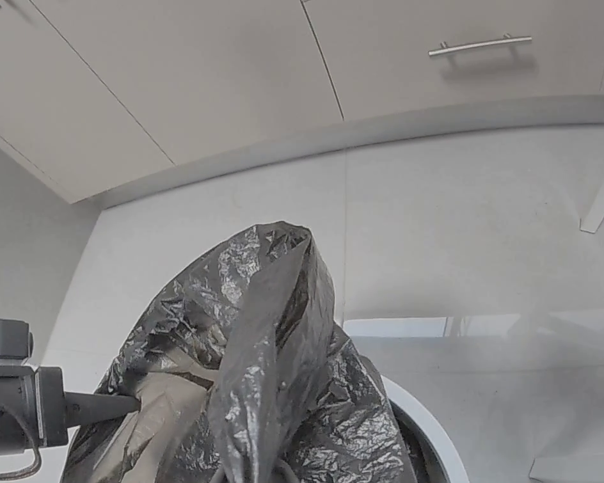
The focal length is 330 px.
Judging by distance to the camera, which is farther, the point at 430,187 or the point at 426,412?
the point at 430,187

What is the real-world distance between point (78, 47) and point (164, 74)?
0.160 metres

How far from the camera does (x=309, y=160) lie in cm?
73.9

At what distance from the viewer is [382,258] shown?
0.544m

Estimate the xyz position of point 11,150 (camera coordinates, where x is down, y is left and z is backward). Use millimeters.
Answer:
(-253, 705, -623)

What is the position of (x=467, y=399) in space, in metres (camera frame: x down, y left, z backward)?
(0.197, -0.222, -0.385)

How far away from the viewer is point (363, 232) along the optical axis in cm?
58.4

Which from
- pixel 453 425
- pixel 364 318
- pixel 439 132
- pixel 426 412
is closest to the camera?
pixel 426 412

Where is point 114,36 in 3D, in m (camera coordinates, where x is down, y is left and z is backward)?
(-0.340, 0.284, -0.437)

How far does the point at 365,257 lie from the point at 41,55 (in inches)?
26.60

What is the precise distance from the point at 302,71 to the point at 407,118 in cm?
22.7

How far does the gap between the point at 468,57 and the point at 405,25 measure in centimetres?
10.5

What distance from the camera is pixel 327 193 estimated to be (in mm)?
664

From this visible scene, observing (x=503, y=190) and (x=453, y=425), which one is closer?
(x=453, y=425)

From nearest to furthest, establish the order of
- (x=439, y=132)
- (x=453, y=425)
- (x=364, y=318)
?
(x=453, y=425) < (x=364, y=318) < (x=439, y=132)

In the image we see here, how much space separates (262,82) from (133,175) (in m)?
0.403

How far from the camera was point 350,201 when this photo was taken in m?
0.634

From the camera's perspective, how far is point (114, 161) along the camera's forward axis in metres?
0.679

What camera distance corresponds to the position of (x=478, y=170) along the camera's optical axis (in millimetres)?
580

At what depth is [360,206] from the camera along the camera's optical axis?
0.618 metres

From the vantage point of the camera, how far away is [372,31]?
0.434 m

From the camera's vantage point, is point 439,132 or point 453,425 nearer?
point 453,425

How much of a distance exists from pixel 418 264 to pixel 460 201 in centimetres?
14.3
